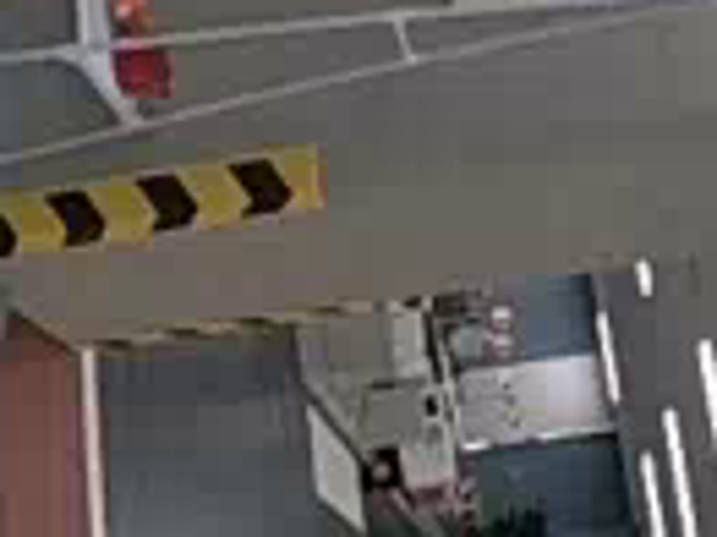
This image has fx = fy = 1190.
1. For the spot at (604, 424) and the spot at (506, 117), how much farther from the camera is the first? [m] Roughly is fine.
9.4 meters
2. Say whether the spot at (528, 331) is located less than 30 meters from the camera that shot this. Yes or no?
yes
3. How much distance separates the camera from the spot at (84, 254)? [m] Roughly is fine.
2.5 meters
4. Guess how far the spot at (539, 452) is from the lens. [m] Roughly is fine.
11.8 meters
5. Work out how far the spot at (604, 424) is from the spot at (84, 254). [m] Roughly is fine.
9.8 meters
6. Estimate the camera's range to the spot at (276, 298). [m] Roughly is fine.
2.9 meters
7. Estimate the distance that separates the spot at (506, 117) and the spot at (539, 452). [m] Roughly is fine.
9.8 meters
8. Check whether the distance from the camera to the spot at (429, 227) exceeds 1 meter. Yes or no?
yes
